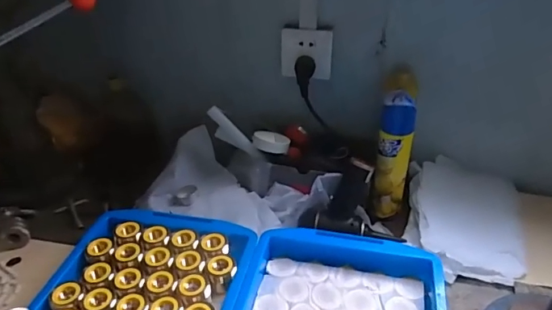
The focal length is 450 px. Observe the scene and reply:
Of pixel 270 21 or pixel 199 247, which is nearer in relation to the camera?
pixel 199 247

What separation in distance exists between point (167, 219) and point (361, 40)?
16.29 inches

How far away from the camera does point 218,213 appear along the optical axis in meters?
0.759

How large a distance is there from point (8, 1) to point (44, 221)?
34.5 centimetres

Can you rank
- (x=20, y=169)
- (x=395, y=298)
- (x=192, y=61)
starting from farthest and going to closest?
(x=192, y=61)
(x=20, y=169)
(x=395, y=298)

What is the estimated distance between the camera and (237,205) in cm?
76.4

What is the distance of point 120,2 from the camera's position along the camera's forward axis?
29.78 inches

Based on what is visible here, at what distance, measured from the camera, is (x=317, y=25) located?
2.387 feet

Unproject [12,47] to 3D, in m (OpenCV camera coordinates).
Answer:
(-0.397, -0.162, 0.676)

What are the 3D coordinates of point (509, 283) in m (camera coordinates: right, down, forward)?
(0.336, 0.186, 0.648)

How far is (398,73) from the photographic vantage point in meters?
0.719

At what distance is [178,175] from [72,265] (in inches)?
9.62

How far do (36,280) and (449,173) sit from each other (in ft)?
2.248

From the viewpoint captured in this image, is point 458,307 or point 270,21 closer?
point 458,307

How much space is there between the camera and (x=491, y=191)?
0.792m

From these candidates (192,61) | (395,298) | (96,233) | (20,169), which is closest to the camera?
(395,298)

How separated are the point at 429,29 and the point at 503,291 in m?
0.412

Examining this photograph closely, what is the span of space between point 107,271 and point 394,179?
457 mm

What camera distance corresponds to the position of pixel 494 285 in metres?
0.651

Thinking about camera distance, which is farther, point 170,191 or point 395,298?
point 170,191

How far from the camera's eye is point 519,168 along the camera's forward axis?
807mm

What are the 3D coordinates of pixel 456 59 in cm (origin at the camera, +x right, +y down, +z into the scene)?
(30.1, -15.9, 74.7)

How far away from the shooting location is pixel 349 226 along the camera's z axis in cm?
71.3
